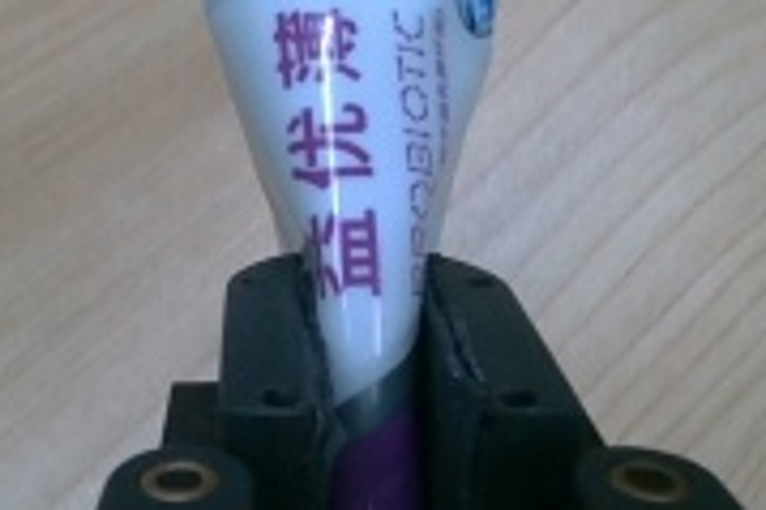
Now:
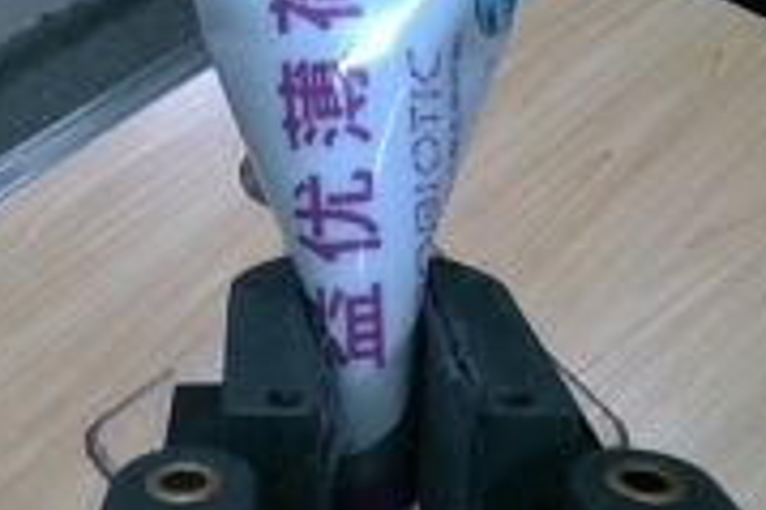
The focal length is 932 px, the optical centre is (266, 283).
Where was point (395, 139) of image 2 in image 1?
moved
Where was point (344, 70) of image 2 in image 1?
moved
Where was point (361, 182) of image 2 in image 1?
moved
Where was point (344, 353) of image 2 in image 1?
moved
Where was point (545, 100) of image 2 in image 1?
out of view
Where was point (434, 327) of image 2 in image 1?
on the gripper
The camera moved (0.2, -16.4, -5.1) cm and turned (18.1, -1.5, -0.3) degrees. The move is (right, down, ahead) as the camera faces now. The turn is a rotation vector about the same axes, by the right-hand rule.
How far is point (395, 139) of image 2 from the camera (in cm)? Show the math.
Same point in image 1: it moved, so can't triangulate
Depth ≈ 8.1 cm
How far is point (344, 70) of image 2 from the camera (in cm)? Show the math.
Same point in image 1: it moved, so can't triangulate
Depth ≈ 7.8 cm
